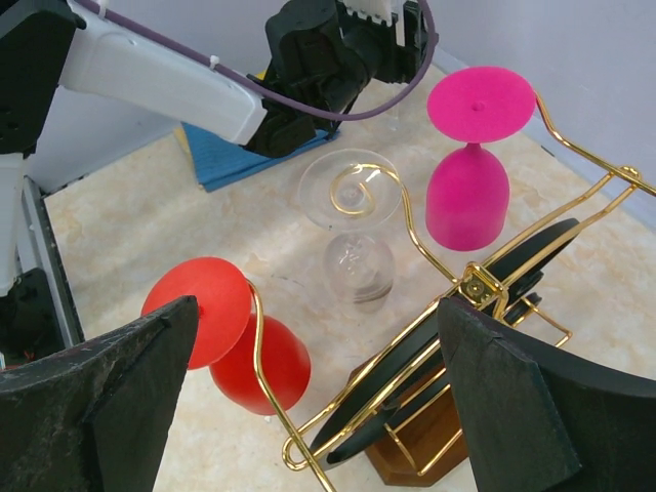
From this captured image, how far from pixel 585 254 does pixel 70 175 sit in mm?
846

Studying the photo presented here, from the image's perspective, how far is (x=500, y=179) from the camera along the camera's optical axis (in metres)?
0.35

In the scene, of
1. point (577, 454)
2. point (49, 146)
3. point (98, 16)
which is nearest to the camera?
point (577, 454)

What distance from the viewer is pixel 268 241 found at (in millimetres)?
574

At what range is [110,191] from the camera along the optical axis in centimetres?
65.6

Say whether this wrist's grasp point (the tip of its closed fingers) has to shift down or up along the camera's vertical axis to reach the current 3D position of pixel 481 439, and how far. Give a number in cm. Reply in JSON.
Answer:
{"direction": "down", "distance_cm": 3.2}

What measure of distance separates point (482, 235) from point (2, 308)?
0.55m

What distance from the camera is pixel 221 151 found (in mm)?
639

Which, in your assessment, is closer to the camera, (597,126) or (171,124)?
(597,126)

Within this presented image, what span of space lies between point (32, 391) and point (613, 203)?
29.2 cm

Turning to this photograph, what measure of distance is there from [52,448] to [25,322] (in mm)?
547

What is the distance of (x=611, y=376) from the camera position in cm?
7.8

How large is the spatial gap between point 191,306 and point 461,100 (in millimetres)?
249

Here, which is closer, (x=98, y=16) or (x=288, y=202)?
(x=98, y=16)

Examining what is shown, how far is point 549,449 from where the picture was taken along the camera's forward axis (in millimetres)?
78

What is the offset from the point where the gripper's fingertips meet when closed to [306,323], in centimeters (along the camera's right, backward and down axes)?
(-2.3, -35.8, 7.3)

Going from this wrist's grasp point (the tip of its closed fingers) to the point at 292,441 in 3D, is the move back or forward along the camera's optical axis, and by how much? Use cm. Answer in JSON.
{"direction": "forward", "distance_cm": 6.5}

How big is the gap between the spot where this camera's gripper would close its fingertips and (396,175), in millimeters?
150

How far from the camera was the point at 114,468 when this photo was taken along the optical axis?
0.09 meters

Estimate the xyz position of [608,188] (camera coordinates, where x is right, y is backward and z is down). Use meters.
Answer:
(0.395, -0.559, -0.086)

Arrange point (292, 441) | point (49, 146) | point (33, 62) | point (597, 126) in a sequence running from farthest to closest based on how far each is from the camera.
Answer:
point (49, 146)
point (597, 126)
point (33, 62)
point (292, 441)

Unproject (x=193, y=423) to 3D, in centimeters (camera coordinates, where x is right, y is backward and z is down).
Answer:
(-15.6, -46.1, 20.2)

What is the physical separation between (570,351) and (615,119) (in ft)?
1.02

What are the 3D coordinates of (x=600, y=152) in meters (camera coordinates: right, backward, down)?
(0.386, -0.563, -0.138)

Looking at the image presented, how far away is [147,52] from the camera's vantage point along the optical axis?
0.32m

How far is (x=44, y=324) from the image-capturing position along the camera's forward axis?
52.7 centimetres

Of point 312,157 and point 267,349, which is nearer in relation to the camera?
point 267,349
